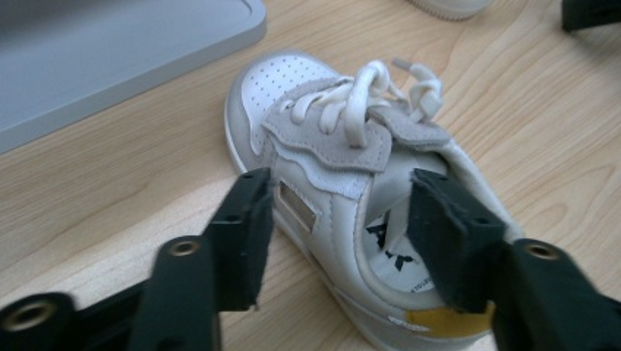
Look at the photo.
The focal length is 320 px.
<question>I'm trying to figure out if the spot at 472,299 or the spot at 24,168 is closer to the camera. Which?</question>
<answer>the spot at 472,299</answer>
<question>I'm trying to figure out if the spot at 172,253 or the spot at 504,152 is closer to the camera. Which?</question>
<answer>the spot at 172,253</answer>
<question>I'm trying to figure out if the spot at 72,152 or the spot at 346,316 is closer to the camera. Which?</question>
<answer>the spot at 346,316</answer>
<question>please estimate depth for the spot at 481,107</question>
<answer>approx. 205 millimetres</answer>
